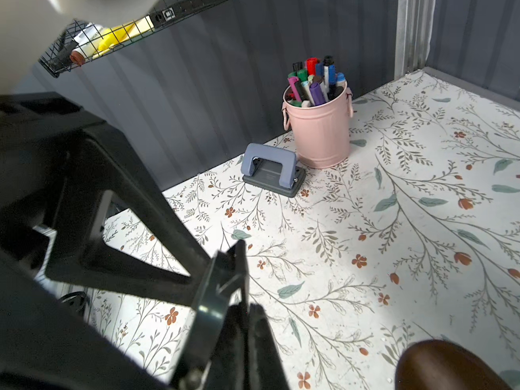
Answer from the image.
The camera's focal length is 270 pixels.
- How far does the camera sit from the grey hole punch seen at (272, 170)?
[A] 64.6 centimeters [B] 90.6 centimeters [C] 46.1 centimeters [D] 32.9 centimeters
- [C] 46.1 centimeters
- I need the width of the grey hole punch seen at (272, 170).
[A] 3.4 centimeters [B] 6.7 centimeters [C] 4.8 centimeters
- [B] 6.7 centimeters
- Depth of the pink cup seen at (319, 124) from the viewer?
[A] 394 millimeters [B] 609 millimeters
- [A] 394 millimeters
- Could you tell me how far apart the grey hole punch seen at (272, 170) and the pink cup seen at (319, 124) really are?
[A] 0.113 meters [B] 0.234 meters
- [A] 0.113 meters
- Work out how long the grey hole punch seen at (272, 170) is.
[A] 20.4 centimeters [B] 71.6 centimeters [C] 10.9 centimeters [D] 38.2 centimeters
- [C] 10.9 centimeters
